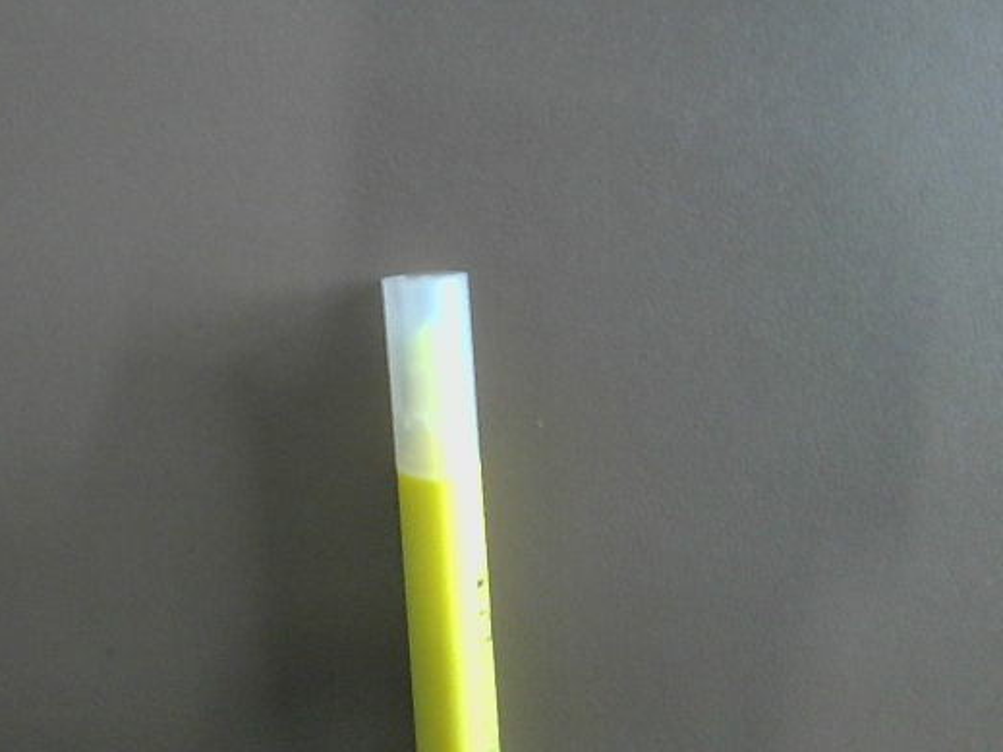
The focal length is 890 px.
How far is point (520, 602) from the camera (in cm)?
17.3
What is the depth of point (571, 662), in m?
0.173
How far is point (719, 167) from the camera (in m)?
0.169
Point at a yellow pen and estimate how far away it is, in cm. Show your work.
Position in the image: (426, 306)
Endpoints: (400, 516), (481, 510)
Apparent span = √((481 − 400)² + (516 − 510)²) = 81 px
Actual span ≈ 1.5 cm
Depth = focal length × actual span ÷ apparent span = 890 × 1.5 ÷ 81 = 16.5 cm
